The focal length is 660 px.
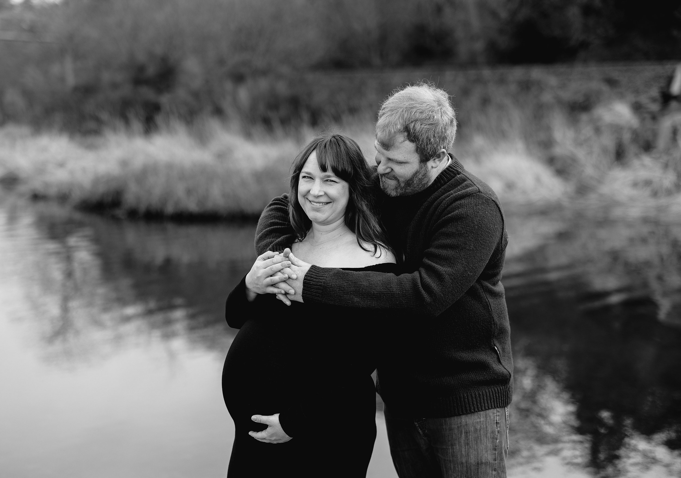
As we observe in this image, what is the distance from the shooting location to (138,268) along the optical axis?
7699mm

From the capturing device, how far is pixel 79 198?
12.4 metres

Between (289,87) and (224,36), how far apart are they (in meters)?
5.36

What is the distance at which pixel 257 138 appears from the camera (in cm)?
1559

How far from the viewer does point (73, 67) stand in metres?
25.4

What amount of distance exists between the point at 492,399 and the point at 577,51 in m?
19.4

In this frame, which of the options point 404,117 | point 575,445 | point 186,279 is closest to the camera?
point 404,117

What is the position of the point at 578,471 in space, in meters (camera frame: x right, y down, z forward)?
(1.23, 1.20, 3.42)

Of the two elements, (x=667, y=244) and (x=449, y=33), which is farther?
(x=449, y=33)

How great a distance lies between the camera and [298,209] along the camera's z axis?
100 inches

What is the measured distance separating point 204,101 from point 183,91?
146cm

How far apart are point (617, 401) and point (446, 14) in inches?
821

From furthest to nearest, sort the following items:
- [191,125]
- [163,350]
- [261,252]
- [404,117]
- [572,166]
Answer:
[191,125] > [572,166] > [163,350] > [261,252] > [404,117]

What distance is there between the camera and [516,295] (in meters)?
6.32

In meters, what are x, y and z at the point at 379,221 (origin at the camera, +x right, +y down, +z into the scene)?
(0.14, -0.07, 2.46)

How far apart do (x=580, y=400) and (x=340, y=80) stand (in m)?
17.6

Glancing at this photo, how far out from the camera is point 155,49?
23594 millimetres

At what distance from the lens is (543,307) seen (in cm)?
594

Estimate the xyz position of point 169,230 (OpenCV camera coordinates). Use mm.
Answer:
(-2576, -136, 10008)

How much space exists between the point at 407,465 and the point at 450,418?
34 cm

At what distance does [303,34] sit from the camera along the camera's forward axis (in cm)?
2339

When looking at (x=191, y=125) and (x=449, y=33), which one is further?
(x=449, y=33)

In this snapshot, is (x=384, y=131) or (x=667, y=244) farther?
(x=667, y=244)
